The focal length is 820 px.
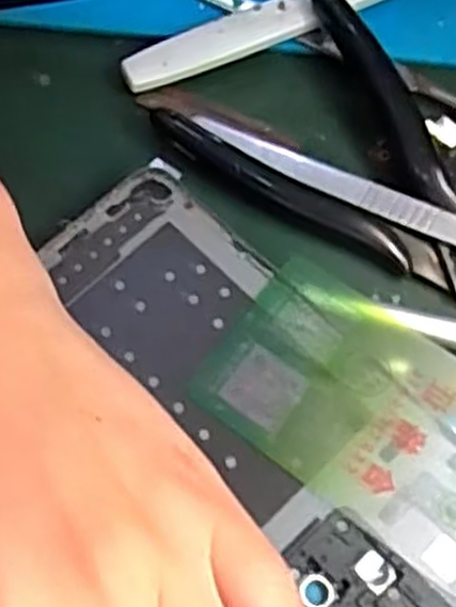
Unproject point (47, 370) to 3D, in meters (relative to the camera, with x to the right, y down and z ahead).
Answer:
(-0.039, 0.015, 0.176)

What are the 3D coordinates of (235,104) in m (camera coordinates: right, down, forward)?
(0.002, -0.068, 0.279)

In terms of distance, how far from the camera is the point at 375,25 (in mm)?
294

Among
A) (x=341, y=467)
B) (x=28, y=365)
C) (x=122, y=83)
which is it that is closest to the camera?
(x=28, y=365)

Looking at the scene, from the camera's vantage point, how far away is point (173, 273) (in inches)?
9.45

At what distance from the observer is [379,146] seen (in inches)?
10.95

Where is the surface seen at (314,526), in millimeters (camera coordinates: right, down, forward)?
(22, 57, 219)

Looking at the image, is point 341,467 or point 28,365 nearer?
point 28,365

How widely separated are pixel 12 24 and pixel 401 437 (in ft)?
0.60

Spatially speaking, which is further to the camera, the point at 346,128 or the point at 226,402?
the point at 346,128

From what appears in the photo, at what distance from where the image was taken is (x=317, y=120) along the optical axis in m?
0.28

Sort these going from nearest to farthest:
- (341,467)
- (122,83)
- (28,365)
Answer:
(28,365) → (341,467) → (122,83)

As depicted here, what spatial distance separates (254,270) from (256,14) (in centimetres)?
9.5

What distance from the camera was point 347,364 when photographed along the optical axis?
234 millimetres

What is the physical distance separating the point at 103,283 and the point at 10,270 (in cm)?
5.3

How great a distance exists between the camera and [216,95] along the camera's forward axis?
0.913 feet

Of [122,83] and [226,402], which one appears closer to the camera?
[226,402]

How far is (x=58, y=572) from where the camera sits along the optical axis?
145mm

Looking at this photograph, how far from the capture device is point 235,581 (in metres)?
0.17

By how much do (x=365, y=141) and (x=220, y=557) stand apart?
158 mm

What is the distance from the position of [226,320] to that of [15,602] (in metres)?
0.11

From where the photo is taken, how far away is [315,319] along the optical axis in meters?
0.24

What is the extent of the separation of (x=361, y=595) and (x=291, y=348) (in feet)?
0.21
